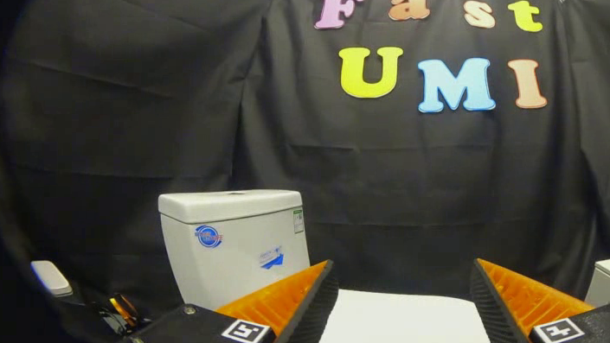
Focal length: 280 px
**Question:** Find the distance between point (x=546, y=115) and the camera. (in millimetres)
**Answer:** around 844 mm

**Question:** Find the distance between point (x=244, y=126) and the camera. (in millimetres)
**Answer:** around 1354 mm

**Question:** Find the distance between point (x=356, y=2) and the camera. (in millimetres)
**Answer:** around 1351 mm

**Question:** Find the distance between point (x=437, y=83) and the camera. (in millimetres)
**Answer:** around 1085 mm

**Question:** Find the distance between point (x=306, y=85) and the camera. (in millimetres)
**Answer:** around 1302 mm

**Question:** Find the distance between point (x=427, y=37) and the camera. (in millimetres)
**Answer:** around 1147 mm

